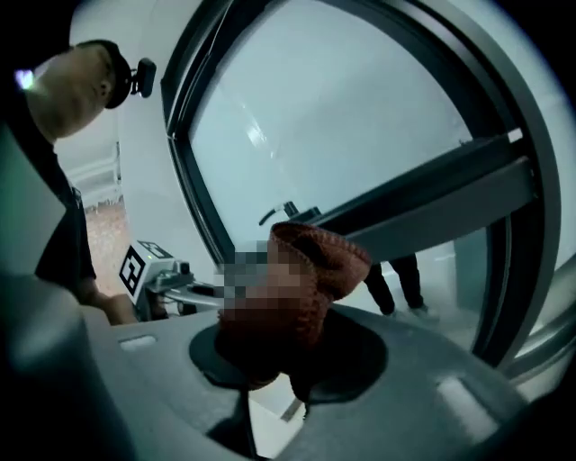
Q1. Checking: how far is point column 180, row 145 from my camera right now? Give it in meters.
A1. 0.528

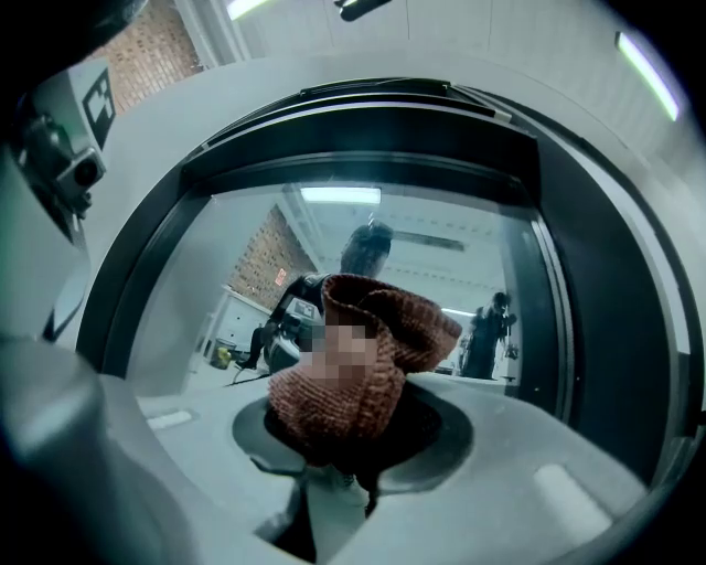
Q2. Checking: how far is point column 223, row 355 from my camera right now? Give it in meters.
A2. 1.325

